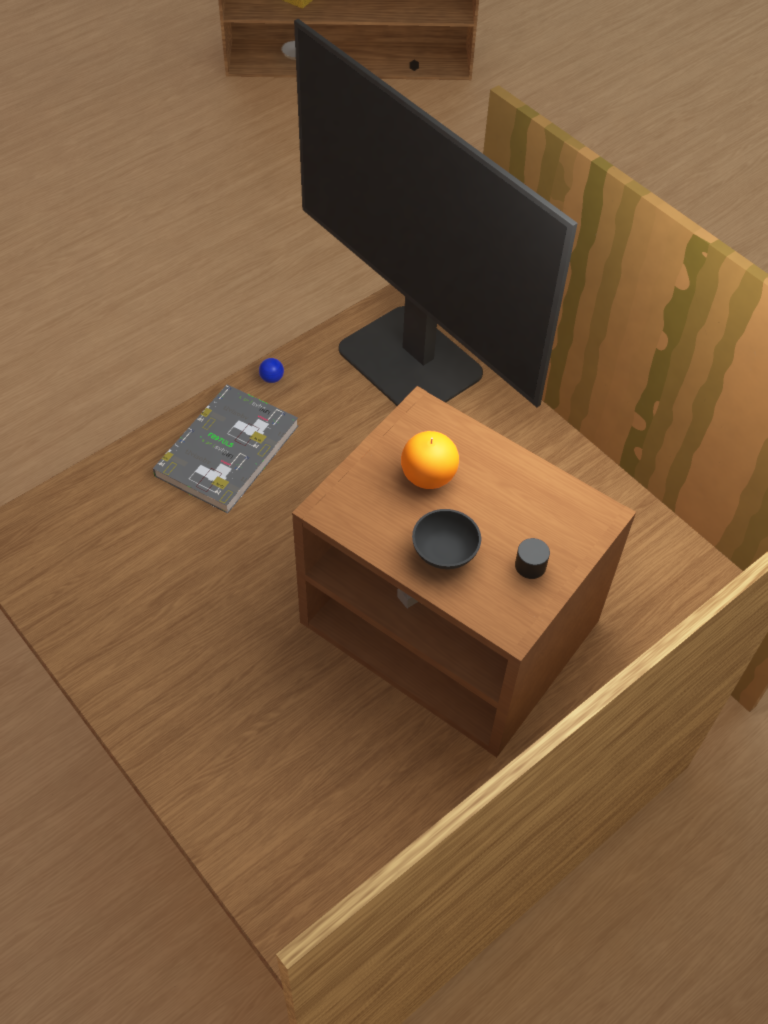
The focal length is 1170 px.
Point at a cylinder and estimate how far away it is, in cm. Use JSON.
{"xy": [532, 558], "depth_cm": 143.0}
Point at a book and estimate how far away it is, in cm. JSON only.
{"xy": [226, 448], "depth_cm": 189.1}
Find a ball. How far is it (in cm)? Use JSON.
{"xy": [271, 370], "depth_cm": 196.9}
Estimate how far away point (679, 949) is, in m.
2.095
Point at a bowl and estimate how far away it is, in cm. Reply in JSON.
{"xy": [446, 538], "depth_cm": 148.0}
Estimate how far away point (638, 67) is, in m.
3.633
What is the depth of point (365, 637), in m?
1.703
